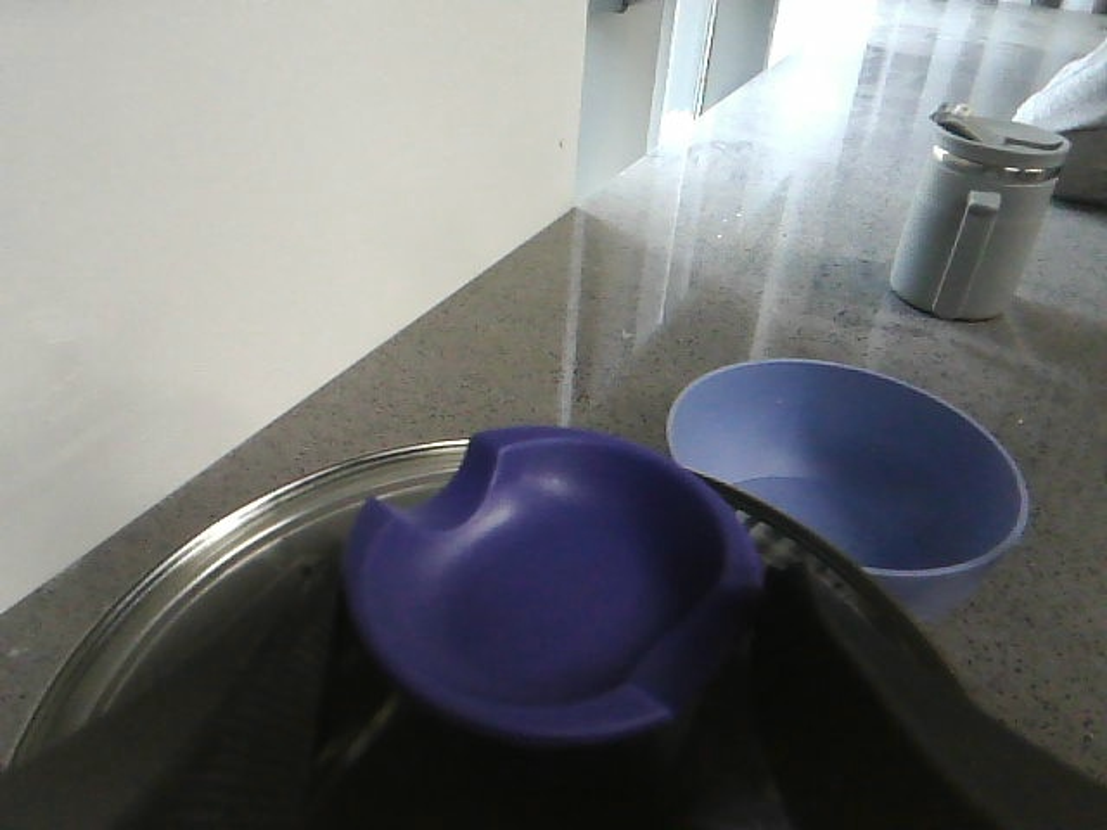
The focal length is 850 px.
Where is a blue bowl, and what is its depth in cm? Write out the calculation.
Position in the image: (563, 597)
Endpoints: (359, 517), (728, 647)
Apparent size = sqrt((728 - 359)**2 + (647 - 517)**2) = 391 px
Physical size ~ 5.1 cm
Distance = focal length * physical size / apparent size = 850 * 5.1 / 391 = 11.1 cm
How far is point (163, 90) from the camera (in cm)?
34.8
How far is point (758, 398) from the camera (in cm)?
43.0
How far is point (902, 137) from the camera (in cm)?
100.4
